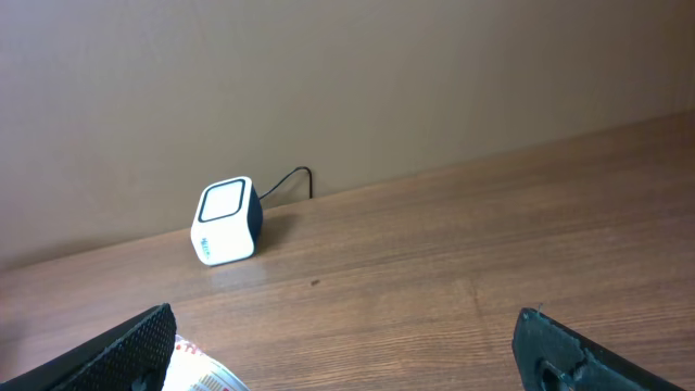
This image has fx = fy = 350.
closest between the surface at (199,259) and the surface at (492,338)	The surface at (492,338)
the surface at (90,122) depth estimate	61.3 cm
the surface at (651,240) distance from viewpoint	34.1 cm
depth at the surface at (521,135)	59.3 cm
